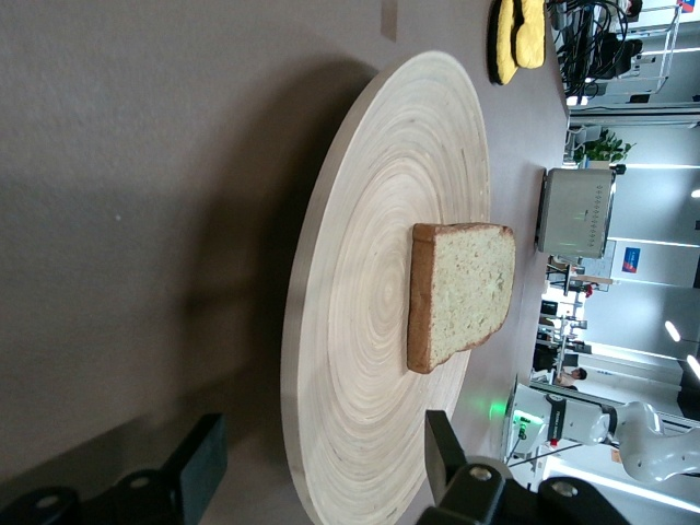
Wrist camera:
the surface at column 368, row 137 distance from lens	0.195 metres
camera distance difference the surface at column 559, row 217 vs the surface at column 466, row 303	0.835 metres
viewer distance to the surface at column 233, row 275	0.178 metres
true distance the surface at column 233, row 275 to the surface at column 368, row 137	0.087 metres
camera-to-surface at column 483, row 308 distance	0.380 metres
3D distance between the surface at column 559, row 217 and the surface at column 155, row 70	1.241 metres
